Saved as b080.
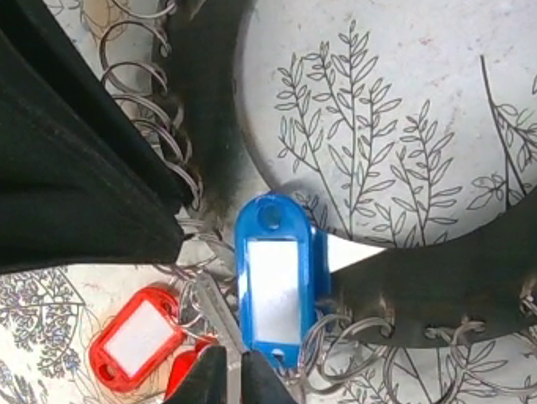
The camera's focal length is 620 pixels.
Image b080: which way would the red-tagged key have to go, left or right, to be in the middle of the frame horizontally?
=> right
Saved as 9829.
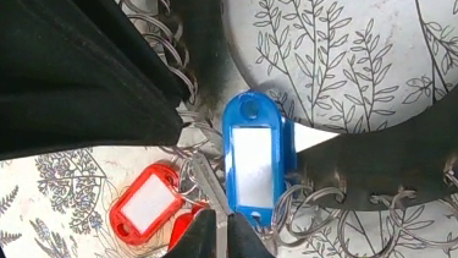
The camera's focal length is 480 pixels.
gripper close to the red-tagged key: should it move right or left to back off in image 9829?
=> right
